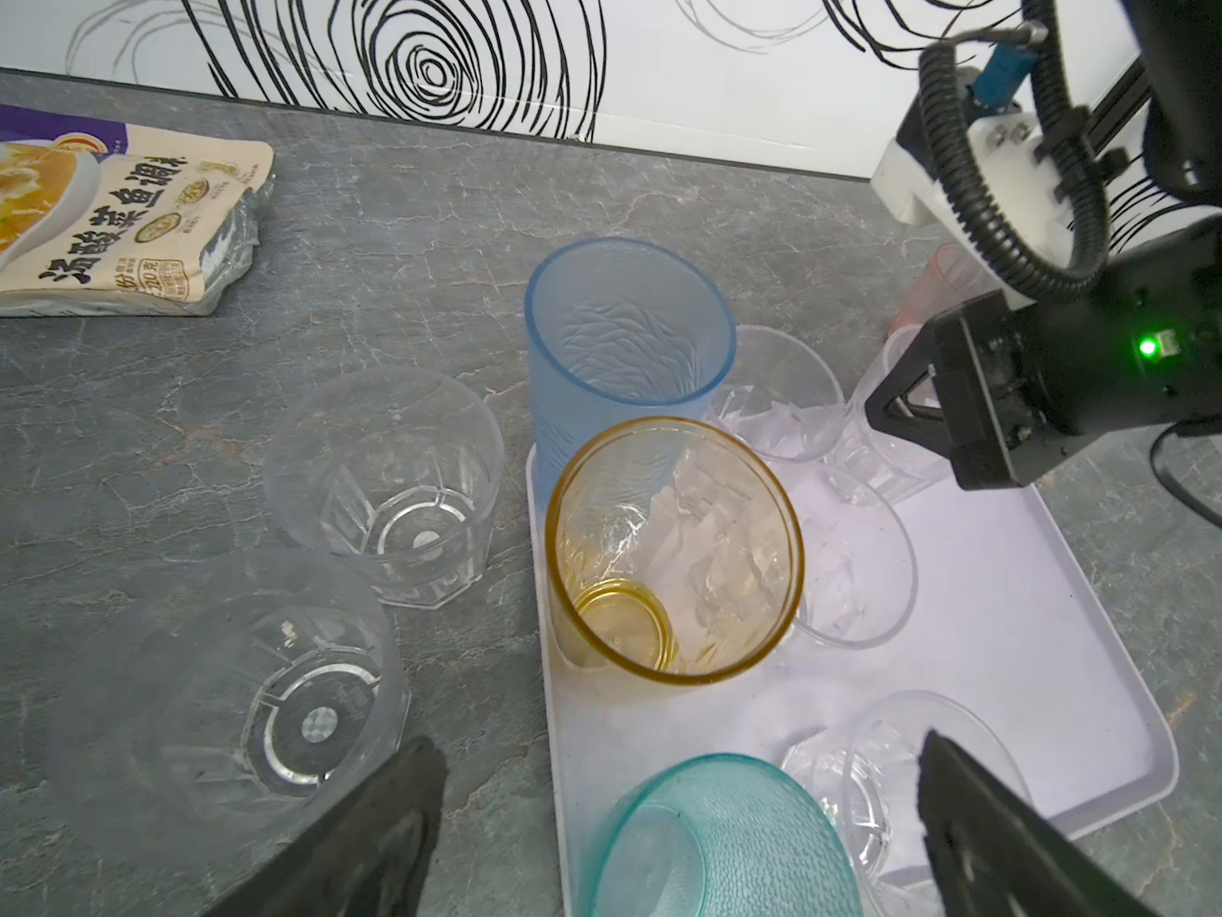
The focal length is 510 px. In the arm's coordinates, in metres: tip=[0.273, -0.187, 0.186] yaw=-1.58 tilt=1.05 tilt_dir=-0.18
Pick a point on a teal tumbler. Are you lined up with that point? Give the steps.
Teal tumbler: pixel (716, 842)
Where the gripper would land, going straight down: (576, 783)
Offset right in the image: about 0.030 m
Offset up in the image: about -0.017 m
Image right, in the arm's axes = (cos(yaw), sin(yaw)) = (cos(-1.58), sin(-1.58)) = (-0.009, -1.000)
Image up, in the arm's axes = (-sin(yaw), cos(yaw)) = (1.000, -0.009)
Move = offset right * image right + offset up * image up = 0.030 * (-0.009, -1.000) + (-0.017) * (1.000, -0.009) = (-0.017, -0.030) m
Target = tip + move = (0.273, -0.187) + (-0.017, -0.030) = (0.256, -0.217) m
Length of the move = sqrt((-0.017)^2 + (-0.030)^2) = 0.034 m
Lined up (within 0.02 m)? 0.034 >= 0.02, so no
